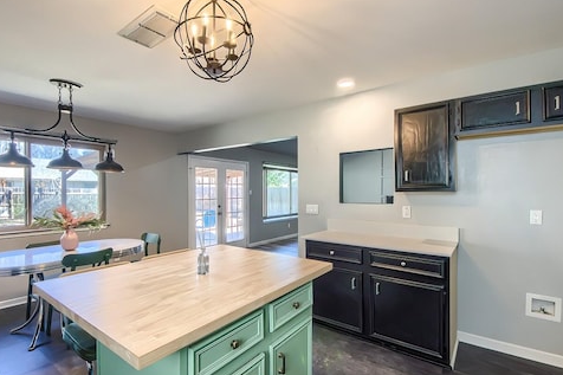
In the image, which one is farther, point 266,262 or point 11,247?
point 11,247

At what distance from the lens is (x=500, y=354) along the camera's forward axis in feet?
8.50

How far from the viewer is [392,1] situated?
1.76 metres

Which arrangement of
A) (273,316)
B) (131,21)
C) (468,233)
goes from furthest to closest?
(468,233), (131,21), (273,316)

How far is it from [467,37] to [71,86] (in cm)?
363

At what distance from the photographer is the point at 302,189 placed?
3.83 metres

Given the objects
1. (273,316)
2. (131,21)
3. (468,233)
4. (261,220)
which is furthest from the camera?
(261,220)

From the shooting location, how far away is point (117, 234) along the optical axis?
180 inches

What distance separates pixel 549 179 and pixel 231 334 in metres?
2.75

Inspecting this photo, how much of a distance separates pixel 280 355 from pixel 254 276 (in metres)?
0.40

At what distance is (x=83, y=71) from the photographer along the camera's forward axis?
2623mm

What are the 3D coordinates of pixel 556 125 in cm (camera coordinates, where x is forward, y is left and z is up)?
(224, -202, 45)

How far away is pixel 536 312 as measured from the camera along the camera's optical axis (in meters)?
2.51

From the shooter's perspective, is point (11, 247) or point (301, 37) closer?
point (301, 37)

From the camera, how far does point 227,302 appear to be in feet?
3.94

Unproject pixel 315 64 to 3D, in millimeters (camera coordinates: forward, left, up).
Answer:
(2587, -287, 1079)

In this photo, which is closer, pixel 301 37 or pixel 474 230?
pixel 301 37

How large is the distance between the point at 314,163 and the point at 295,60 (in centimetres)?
147

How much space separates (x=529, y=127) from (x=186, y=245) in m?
5.31

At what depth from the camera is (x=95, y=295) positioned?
4.17ft

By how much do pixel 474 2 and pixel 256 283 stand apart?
2054 millimetres

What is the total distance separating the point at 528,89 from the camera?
7.54ft

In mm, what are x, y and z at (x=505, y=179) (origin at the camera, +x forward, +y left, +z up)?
(2598, -1919, 69)
